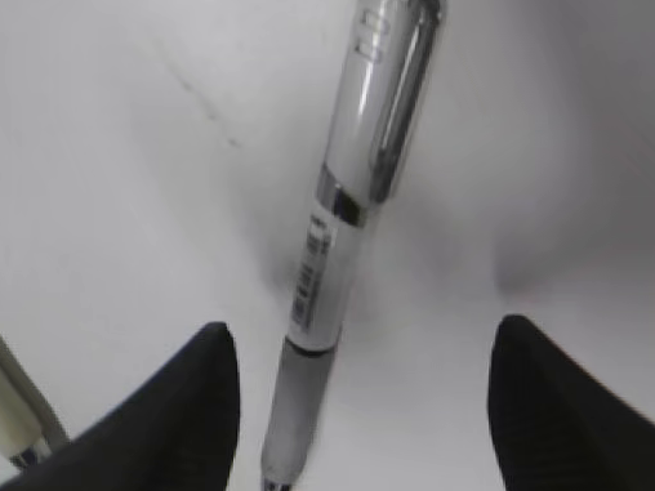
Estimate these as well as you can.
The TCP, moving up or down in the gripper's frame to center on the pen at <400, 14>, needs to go 2.5 in up.
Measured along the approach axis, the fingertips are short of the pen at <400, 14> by 0.6 in.
